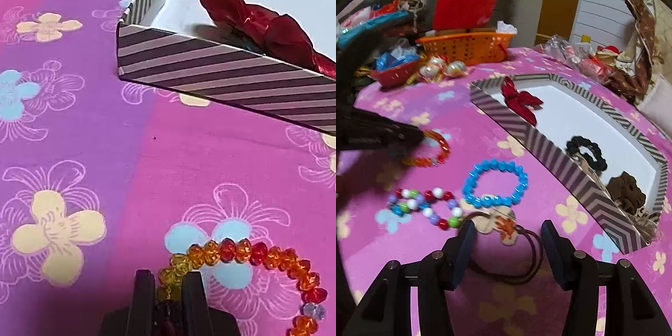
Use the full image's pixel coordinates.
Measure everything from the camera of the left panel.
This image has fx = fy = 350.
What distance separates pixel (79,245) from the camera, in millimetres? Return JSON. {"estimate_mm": 133}
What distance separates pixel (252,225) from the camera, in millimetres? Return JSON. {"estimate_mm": 147}
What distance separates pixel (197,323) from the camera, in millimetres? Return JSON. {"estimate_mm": 85}
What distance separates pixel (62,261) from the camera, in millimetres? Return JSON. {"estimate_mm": 129}
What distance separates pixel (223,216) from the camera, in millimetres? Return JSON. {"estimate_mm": 148}
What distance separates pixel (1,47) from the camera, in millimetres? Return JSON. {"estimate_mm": 203}
